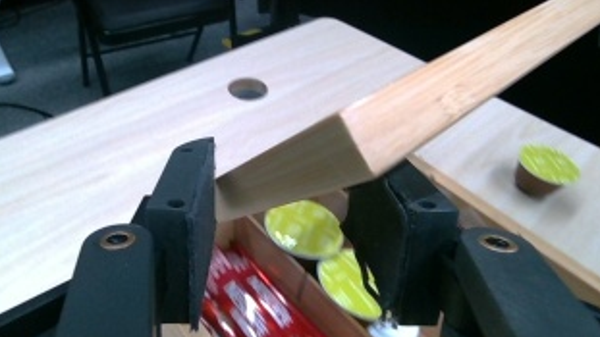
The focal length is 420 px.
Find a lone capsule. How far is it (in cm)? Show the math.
Pixel: (546, 166)
Edges: (547, 145), (547, 195)
Size in pixels = 195 - 145 = 50 px
True size: about 5.1 cm
Depth = focal length * true size / size in pixels = 420 * 5.1 / 50 = 42.8 cm
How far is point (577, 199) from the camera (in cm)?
41.5
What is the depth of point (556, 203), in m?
0.410
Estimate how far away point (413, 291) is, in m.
0.078
